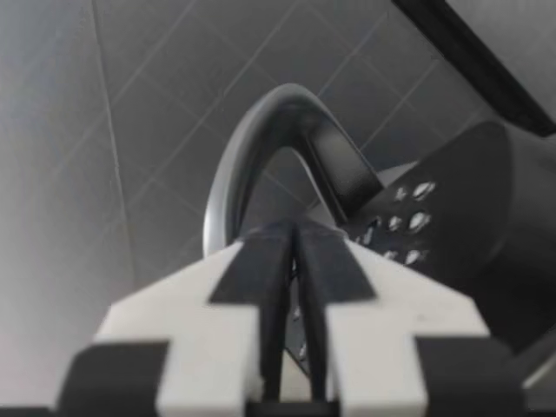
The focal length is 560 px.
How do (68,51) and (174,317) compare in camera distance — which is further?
(68,51)

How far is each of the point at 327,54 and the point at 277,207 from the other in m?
0.103

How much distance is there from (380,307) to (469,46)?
0.320 metres

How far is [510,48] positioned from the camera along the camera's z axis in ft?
1.157

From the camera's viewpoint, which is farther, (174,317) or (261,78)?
(261,78)

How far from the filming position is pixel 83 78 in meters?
0.324

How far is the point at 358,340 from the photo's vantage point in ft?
0.200

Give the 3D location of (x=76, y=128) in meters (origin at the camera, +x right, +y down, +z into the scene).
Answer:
(-0.130, -0.045, 0.330)

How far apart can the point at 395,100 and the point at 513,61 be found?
79mm

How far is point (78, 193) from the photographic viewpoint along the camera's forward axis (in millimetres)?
340

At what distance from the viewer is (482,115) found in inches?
14.72

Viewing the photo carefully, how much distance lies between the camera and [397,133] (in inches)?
14.39

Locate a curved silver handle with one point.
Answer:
(230,160)

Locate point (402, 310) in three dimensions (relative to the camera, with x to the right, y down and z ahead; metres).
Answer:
(0.013, 0.013, 0.067)

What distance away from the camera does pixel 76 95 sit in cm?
32.6

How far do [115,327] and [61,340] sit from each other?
337 millimetres

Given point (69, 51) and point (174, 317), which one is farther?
point (69, 51)

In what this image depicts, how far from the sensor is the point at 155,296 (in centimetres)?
7.2
